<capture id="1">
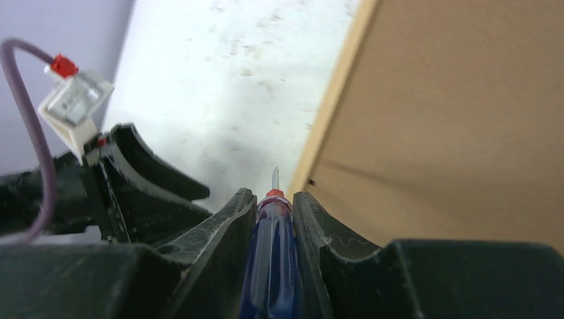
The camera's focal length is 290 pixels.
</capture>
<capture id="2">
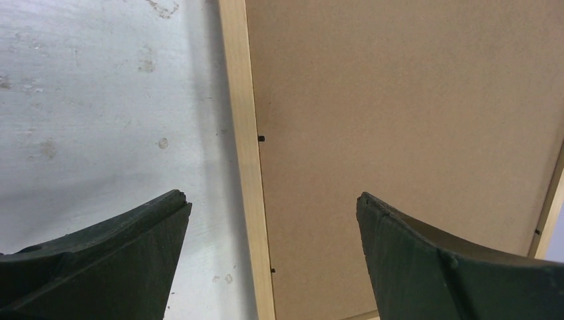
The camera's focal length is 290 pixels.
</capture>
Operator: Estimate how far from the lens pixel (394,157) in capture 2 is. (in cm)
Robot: About 25.2 centimeters
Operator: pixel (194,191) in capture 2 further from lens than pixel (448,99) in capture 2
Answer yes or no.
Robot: No
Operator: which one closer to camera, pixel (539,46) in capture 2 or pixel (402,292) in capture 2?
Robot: Pixel (402,292) in capture 2
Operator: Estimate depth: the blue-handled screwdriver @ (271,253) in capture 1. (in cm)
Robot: About 10.6 centimeters
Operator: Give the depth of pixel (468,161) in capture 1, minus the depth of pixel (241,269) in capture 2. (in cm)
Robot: -7.1 centimeters
